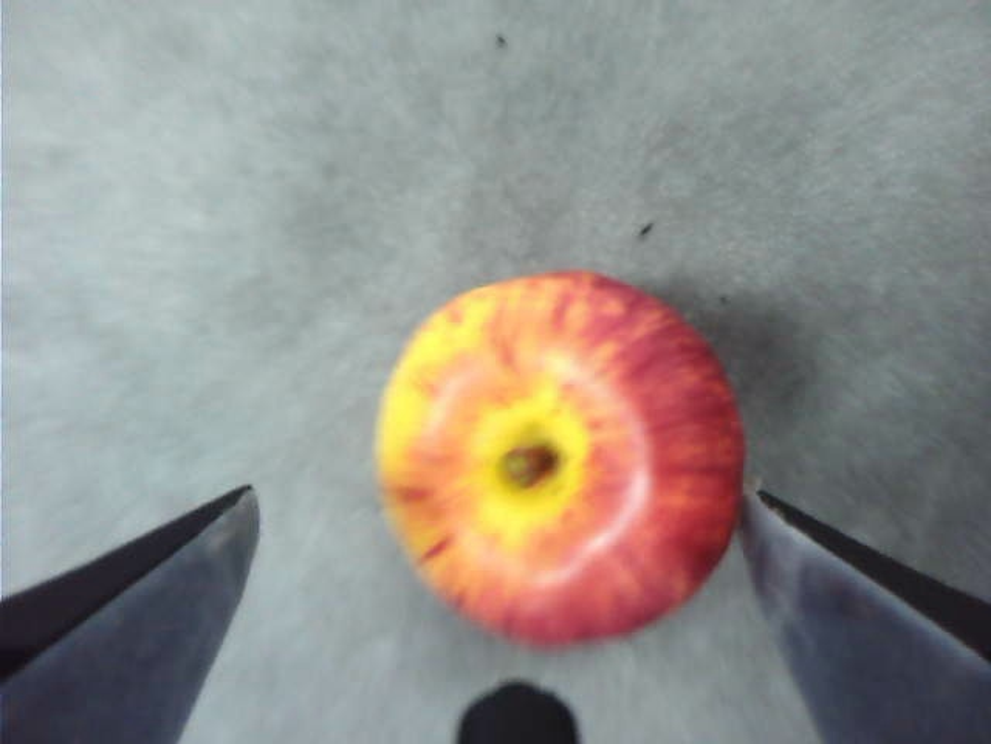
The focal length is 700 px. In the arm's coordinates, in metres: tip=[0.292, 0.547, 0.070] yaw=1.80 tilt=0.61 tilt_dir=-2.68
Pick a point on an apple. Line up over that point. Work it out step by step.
Apple: pixel (561, 453)
Going straight down, the gripper lands at: (507, 504)
Gap right in the picture ≈ 0.012 m
Gap up in the picture ≈ 0.007 m
Picture right, in the arm's axes = (cos(yaw), sin(yaw)) = (cos(1.80), sin(1.80)) = (-0.227, 0.974)
Picture up, in the arm's axes = (-sin(yaw), cos(yaw)) = (-0.974, -0.227)
Move = gap right × picture right + gap up × picture up = 0.012 × (-0.227, 0.974) + 0.007 × (-0.974, -0.227) = (-0.010, 0.010) m
Goal = tip + move = (0.292, 0.547) + (-0.010, 0.010) = (0.282, 0.557) m
Distance to move = √((-0.010)² + 0.010²) = 0.014 m
Lined up to begin with (within 0.02 m)? 0.014 < 0.02, so yes
